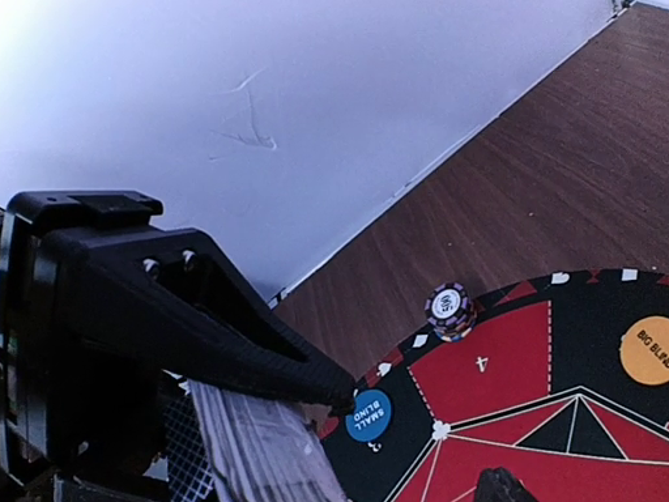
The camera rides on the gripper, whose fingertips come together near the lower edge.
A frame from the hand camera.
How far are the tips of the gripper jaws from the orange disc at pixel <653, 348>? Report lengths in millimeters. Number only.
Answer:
251
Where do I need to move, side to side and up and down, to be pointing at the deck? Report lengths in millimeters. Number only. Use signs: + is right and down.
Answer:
[-18, -18]
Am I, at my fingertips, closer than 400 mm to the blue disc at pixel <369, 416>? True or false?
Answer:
True
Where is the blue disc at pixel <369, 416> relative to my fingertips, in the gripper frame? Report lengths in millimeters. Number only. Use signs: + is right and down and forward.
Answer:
[6, 189, 223]
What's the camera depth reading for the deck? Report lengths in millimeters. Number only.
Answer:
78
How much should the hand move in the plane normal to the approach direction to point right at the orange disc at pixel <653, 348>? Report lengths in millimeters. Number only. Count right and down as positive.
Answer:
[196, 69]
